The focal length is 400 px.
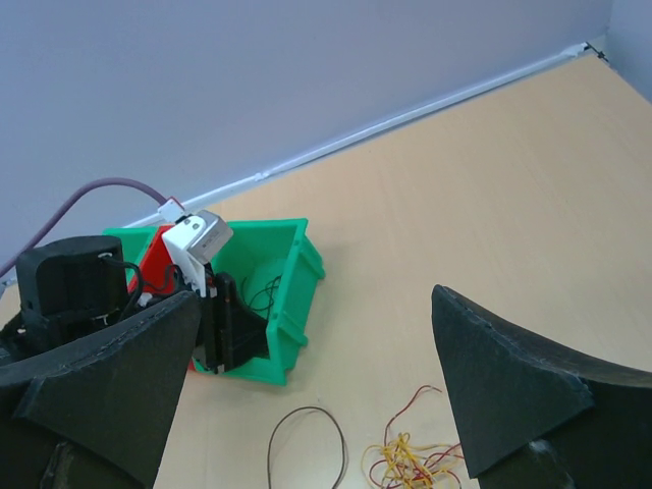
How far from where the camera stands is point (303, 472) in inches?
15.24

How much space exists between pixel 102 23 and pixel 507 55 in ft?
1.775

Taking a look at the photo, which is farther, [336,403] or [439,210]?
[439,210]

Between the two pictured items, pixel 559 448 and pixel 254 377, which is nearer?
pixel 559 448

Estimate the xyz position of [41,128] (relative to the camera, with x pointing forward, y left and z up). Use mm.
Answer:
(574, 413, 171)

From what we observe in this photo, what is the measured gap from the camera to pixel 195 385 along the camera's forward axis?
491 mm

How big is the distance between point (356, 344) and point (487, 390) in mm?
350

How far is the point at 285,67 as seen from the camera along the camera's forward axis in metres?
0.552

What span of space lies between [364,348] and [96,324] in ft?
0.843

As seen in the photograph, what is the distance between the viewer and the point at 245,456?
16.43 inches

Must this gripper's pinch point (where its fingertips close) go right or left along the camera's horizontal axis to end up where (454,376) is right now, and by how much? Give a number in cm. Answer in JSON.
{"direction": "right", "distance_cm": 4.5}

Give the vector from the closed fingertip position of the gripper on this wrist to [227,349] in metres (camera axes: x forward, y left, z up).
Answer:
(0.245, 0.093, -0.081)

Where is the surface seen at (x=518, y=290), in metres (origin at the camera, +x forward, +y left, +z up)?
(0.406, -0.193, -0.044)

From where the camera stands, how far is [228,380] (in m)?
0.478

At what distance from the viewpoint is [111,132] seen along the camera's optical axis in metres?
0.595

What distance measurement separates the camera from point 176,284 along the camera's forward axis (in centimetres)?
38.4

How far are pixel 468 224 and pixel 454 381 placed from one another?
37.6 centimetres

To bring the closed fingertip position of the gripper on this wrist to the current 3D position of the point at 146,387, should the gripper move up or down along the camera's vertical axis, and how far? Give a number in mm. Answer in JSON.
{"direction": "down", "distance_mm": 18}

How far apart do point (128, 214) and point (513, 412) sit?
2.513ft

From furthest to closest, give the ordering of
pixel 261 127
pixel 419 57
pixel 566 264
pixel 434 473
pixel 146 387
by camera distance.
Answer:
pixel 261 127, pixel 419 57, pixel 566 264, pixel 434 473, pixel 146 387

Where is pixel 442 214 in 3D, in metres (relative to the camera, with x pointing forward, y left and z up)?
(0.494, -0.141, 0.040)

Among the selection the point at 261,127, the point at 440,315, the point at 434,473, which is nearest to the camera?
the point at 440,315

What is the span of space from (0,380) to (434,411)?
36.5 centimetres

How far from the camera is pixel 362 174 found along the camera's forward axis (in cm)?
58.8

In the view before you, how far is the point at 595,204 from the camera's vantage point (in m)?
0.425

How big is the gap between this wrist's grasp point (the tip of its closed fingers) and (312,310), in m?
0.344
